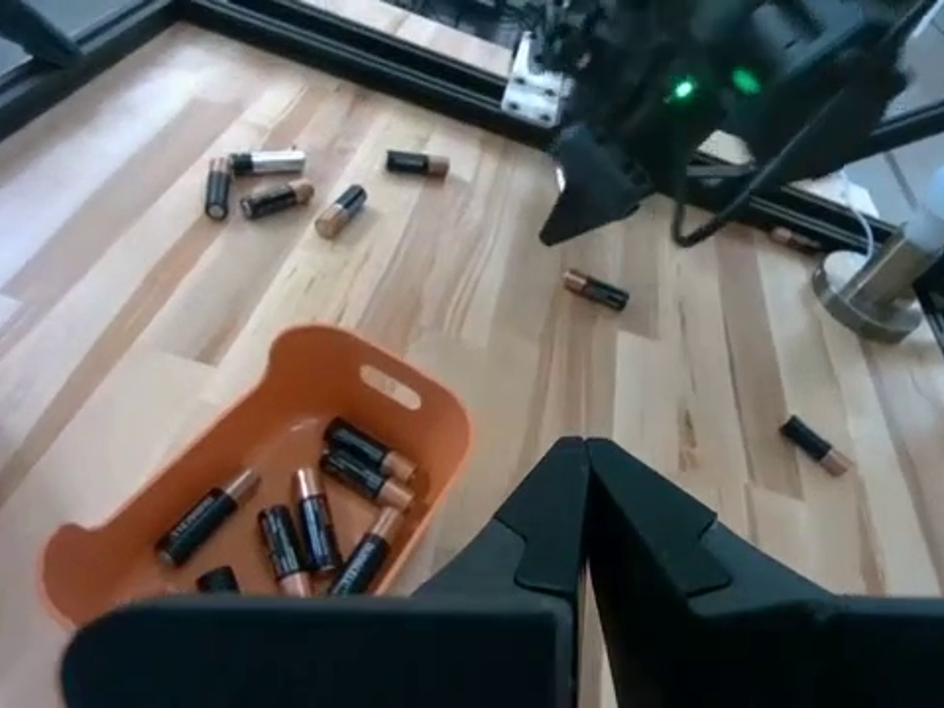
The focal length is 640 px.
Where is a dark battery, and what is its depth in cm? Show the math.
Location: (286, 195)
Edges: (242, 209), (313, 187)
Apparent span = √((313 − 242)² + (209 − 187)²) = 74 px
Physical span ≈ 4.9 cm
Depth = focal length × physical span / apparent span = 640 × 4.9 / 74 = 42.4 cm
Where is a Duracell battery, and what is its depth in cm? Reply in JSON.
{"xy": [217, 504], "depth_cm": 27.3}
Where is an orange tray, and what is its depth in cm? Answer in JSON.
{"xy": [335, 376], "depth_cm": 30.7}
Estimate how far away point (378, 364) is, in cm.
30.3
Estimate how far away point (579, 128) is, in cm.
33.7
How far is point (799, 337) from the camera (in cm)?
51.5
